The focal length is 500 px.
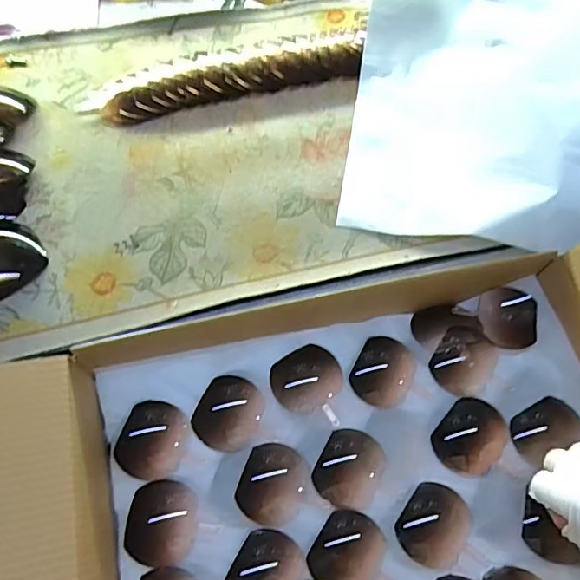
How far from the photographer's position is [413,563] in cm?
40.4

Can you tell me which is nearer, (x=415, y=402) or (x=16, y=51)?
(x=415, y=402)

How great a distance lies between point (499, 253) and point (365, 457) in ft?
0.76

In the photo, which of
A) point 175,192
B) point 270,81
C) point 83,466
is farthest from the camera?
point 270,81

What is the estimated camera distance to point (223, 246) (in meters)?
0.47

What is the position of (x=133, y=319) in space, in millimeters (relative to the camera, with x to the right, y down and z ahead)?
(-133, 26, 428)

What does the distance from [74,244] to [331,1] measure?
448mm

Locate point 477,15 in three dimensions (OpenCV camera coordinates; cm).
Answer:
(20.8, -30.3, 56.8)

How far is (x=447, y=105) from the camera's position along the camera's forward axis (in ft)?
1.76

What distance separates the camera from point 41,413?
0.36 meters

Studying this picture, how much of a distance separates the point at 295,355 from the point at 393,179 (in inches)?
7.93

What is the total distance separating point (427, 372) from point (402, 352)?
34 millimetres

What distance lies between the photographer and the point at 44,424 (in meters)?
0.36

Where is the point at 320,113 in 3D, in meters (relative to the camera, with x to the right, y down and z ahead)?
(0.034, -0.192, 0.556)

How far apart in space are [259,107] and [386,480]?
0.41 meters

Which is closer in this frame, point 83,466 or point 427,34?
point 83,466

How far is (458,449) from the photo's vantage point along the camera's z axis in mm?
472

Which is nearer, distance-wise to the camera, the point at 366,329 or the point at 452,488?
the point at 452,488

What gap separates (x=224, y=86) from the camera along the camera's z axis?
1.822 ft

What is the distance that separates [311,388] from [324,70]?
1.175ft

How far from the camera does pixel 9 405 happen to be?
36.5 centimetres

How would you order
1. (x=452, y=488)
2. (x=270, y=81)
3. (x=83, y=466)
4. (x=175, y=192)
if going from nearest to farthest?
(x=83, y=466)
(x=452, y=488)
(x=175, y=192)
(x=270, y=81)

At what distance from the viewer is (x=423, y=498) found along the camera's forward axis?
1.480ft
